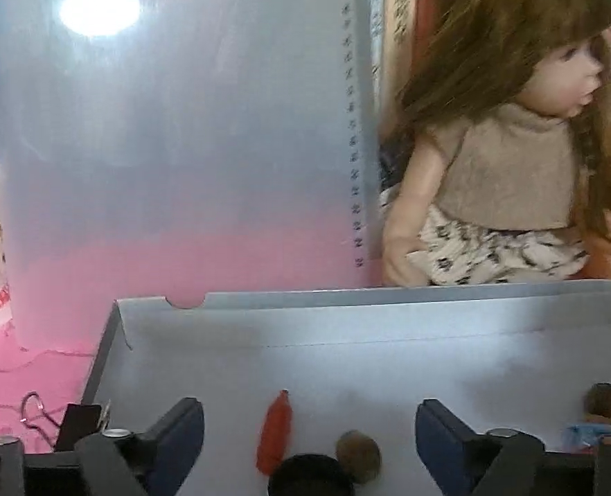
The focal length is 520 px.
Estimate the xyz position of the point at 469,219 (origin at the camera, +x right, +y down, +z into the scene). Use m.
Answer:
(0.106, -0.019, 0.325)

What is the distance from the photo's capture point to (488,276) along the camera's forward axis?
0.338 m

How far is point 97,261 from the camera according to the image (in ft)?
0.904

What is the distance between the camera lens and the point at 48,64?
0.828 ft

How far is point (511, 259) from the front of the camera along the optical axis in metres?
0.339

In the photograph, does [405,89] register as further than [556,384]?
Yes

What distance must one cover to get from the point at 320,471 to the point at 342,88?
0.702 feet

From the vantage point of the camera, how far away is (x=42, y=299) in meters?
0.261

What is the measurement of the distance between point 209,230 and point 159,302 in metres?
0.058

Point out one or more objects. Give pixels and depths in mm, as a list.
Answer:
- grey tray (455, 319): 269 mm
- black cap (311, 493): 183 mm
- brown nut (359, 455): 197 mm
- translucent clipboard (178, 125): 282 mm

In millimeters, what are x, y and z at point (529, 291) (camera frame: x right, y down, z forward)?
(127, 23, 273)

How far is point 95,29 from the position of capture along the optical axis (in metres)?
0.259

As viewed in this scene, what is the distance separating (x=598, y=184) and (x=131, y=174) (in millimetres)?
293

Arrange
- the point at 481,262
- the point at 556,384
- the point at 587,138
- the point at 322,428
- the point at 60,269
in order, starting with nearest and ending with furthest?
the point at 322,428, the point at 556,384, the point at 60,269, the point at 587,138, the point at 481,262

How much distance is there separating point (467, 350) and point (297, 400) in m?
0.097

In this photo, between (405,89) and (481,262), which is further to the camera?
(481,262)

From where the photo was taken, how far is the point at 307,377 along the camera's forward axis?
0.247 meters

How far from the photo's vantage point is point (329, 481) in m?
0.187
